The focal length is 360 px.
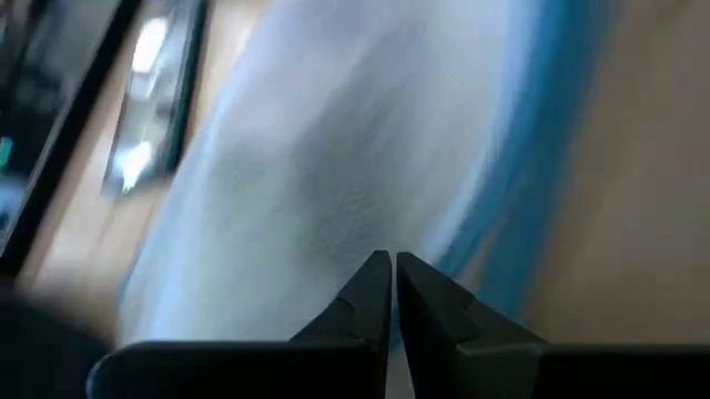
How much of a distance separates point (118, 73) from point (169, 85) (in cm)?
15.4

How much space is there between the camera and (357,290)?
2.94 inches

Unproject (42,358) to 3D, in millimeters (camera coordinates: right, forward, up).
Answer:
(-211, 238, -105)

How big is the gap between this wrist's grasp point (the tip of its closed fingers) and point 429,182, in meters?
0.060

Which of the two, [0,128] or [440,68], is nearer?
[440,68]

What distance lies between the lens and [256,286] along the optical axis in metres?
0.183

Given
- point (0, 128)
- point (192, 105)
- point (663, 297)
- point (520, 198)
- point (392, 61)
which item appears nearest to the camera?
point (663, 297)

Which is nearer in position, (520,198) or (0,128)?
(520,198)

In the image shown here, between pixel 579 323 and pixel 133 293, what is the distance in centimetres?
28.9

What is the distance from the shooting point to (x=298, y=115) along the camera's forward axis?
0.197 meters

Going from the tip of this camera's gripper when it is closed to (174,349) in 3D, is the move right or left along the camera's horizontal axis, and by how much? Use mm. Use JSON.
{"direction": "left", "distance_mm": 27}

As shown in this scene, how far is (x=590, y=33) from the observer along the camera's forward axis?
145mm

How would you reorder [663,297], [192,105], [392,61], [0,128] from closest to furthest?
[663,297], [392,61], [192,105], [0,128]

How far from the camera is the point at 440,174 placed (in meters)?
0.156

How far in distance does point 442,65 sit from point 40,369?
30.9 centimetres

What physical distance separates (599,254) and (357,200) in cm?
9.9

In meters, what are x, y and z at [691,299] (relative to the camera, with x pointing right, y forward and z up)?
(0.102, 0.109, -0.030)

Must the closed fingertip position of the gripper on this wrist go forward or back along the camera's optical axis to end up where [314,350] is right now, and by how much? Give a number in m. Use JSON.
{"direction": "back", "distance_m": 0.076}

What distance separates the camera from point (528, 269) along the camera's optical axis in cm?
13.4

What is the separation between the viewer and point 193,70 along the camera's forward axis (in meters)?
0.315

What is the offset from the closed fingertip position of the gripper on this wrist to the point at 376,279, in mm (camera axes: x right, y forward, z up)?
(-6, -29, 2)

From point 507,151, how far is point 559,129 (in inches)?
0.83

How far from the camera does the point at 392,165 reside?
0.550ft

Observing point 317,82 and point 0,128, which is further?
point 0,128

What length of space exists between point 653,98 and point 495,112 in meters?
0.054

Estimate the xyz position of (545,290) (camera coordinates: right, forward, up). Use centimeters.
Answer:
(6.8, 13.0, -3.2)

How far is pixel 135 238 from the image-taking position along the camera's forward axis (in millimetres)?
294
